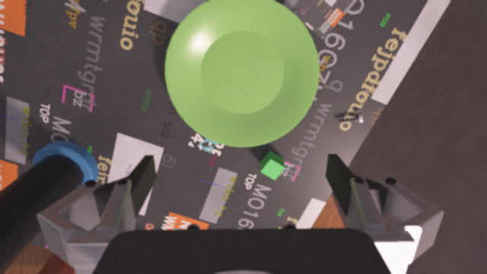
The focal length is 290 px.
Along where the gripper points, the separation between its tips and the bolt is 22 cm.
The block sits 25 cm from the gripper's fingertips.
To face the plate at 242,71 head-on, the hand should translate 0 cm to the right and 1 cm up.
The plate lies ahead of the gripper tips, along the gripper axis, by 23 cm.
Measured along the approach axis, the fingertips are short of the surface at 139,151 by 25 cm.
